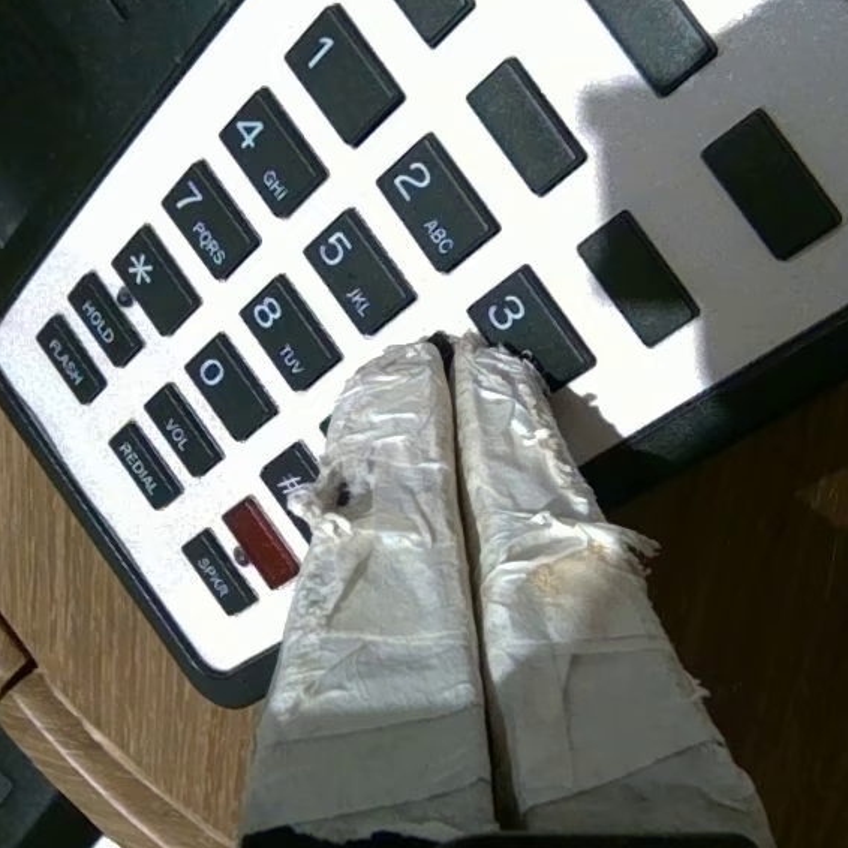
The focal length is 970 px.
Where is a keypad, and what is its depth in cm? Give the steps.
Location: (448, 220)
Endpoints: (401, 157), (471, 252)
Span in the image = sqrt((471 - 401)^2 + (252 - 157)^2) = 118 px
Real span ≈ 1.4 cm
Depth = focal length * real span / span in the image = 970 * 1.4 / 118 = 11.5 cm
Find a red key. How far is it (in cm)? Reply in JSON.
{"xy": [255, 535], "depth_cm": 15.7}
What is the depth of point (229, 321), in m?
0.14
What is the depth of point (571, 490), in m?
0.10
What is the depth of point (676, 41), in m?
0.10
